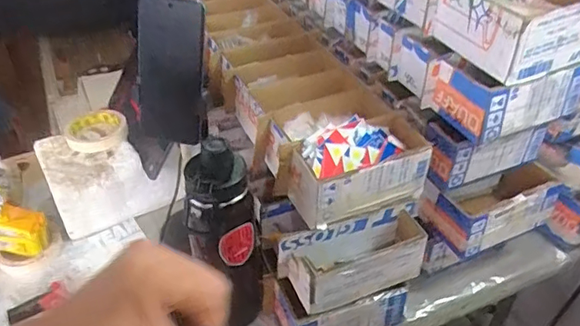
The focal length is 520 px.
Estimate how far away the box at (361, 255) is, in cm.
63.4
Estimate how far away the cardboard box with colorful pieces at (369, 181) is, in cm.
63.4
